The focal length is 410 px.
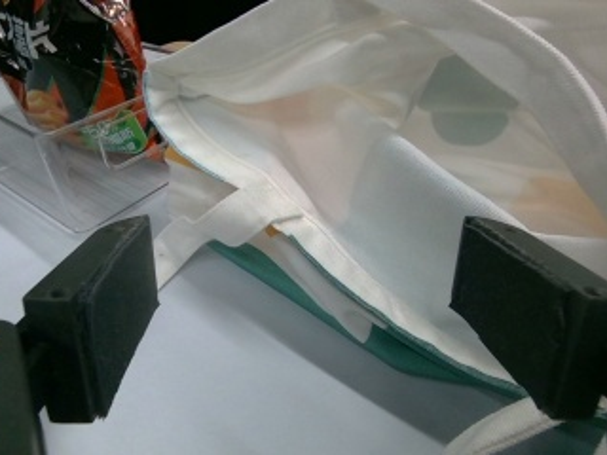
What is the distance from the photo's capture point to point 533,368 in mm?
80

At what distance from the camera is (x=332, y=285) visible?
19.8 cm

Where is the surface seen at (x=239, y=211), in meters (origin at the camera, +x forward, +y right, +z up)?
(0.197, -0.031, 0.008)

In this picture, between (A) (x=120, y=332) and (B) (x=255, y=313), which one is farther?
(B) (x=255, y=313)

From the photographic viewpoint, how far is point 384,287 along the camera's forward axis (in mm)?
200

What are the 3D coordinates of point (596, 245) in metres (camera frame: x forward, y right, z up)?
(0.141, 0.097, -0.006)

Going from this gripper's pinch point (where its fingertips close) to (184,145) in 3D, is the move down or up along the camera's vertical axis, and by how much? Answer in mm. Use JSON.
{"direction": "up", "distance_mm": 53}

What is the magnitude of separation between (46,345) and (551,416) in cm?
8.9

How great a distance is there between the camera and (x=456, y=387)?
194mm

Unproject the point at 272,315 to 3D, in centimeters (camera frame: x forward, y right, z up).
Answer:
(22.6, -1.8, -4.9)

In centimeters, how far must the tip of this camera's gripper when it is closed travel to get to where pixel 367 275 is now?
9.6

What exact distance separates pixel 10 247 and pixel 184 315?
0.462ft

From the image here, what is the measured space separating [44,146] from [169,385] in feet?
0.521

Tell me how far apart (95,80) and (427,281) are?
271 mm

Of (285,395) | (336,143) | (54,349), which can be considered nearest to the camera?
(54,349)

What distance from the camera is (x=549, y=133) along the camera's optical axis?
0.538 feet

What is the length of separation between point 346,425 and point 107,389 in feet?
0.439

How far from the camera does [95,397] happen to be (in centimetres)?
6.9

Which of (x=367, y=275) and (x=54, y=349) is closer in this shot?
(x=54, y=349)

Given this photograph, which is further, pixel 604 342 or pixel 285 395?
pixel 285 395

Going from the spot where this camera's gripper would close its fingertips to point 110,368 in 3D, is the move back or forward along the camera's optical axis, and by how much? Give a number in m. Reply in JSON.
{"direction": "back", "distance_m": 0.039}

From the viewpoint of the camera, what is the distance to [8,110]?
0.428 metres

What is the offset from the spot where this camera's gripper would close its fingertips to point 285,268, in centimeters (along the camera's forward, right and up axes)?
(11.2, -1.3, -1.6)

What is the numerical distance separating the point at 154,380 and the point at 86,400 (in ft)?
0.460

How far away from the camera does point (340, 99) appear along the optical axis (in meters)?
0.244

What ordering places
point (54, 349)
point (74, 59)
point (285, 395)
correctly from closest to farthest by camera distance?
point (54, 349), point (285, 395), point (74, 59)

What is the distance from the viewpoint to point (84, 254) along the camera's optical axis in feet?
0.257
